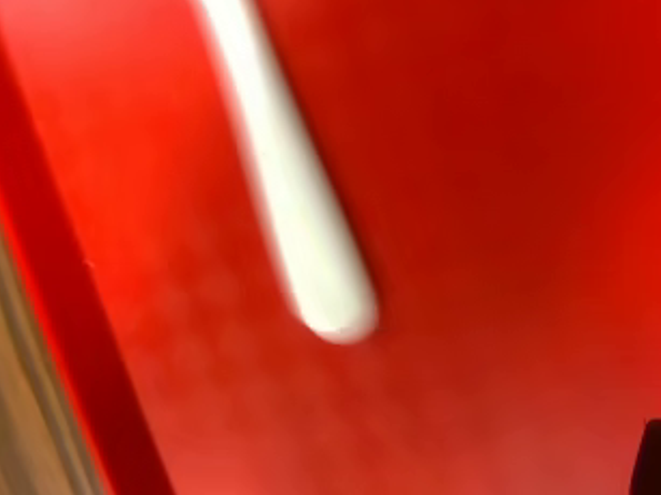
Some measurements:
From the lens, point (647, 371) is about 8 inches away.
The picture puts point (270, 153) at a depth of 8 inches.
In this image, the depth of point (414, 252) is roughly 8 inches.
